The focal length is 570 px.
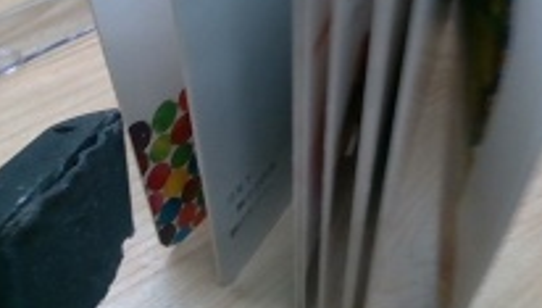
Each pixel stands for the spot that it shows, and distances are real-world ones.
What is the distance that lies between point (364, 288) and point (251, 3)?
0.08 metres

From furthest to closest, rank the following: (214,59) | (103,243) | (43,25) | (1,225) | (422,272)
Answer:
1. (43,25)
2. (422,272)
3. (214,59)
4. (103,243)
5. (1,225)

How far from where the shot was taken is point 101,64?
262 millimetres

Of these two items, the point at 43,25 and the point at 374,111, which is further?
the point at 43,25

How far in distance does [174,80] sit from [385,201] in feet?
0.24

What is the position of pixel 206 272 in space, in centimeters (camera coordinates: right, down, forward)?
(-2.0, 3.7, 18.5)

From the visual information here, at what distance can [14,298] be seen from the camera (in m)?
0.07

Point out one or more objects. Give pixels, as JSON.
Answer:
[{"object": "board book", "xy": [372, 56]}]

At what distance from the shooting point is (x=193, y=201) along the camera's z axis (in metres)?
0.19

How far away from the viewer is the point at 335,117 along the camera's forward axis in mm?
117

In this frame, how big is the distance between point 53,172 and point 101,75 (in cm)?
18.4

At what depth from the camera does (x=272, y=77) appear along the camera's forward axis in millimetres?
159

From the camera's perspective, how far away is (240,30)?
13.7 cm

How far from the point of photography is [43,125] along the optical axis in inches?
9.24

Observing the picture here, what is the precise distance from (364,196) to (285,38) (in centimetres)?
5.3

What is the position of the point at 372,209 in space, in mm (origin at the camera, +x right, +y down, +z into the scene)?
(24, 13, 133)

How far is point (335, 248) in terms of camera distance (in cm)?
14.8

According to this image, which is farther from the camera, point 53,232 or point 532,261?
point 532,261
